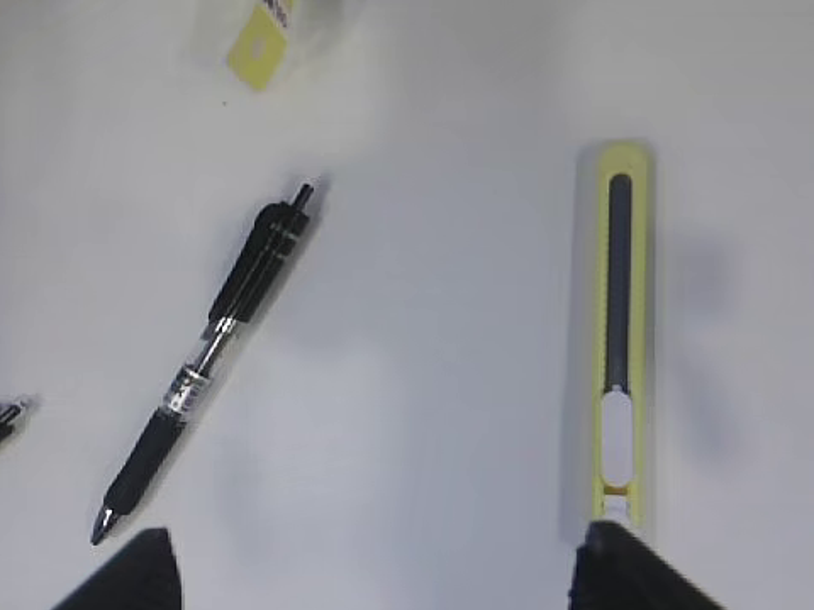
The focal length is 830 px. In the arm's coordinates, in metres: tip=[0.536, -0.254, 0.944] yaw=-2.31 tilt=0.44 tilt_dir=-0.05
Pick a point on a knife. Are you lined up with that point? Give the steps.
Knife: pixel (614, 382)
Where the gripper would land: (494, 410)
Error right in the image ~ 0.037 m
Error up in the image ~ 0.011 m
Image right, in the arm's axes = (cos(yaw), sin(yaw)) = (cos(-2.31), sin(-2.31)) = (-0.674, -0.739)
Image up, in the arm's axes = (-sin(yaw), cos(yaw)) = (0.739, -0.674)
Move = error right * image right + error up * image up = 0.037 * (-0.674, -0.739) + 0.011 * (0.739, -0.674) = (-0.017, -0.035) m
Target = tip + move = (0.536, -0.254) + (-0.017, -0.035) = (0.519, -0.289) m
Distance to move = sqrt((-0.017)**2 + (-0.035)**2) = 0.039 m
Lined up (within 0.02 m)? 0.039 >= 0.02, so no
